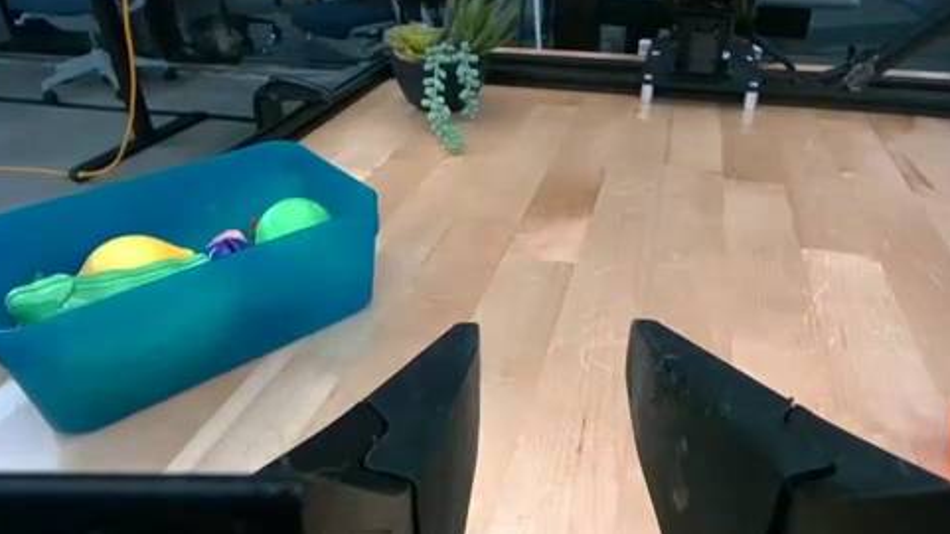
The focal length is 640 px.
With respect to the fingers, the blue tupperware @ (121, 353) is located on the left.
In the gripper's forward direction, the gap from the tips to the blue tupperware @ (121, 353) measures 5.9in.
